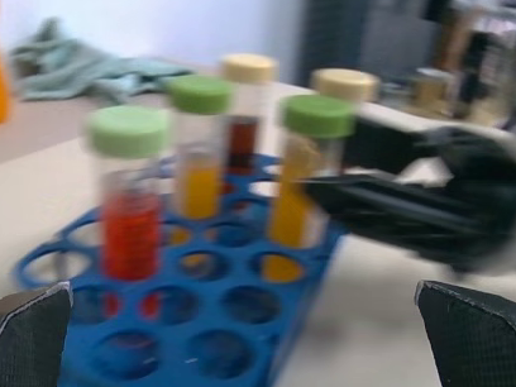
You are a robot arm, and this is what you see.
Estimate depth: the green cap seen at (129,133).
[a] 19.9 cm
[b] 32.2 cm
a
Measure the width of the green cap seen at (129,133) from the image.
[a] 0.8 cm
[b] 0.4 cm
[c] 3.2 cm
[d] 1.6 cm
c
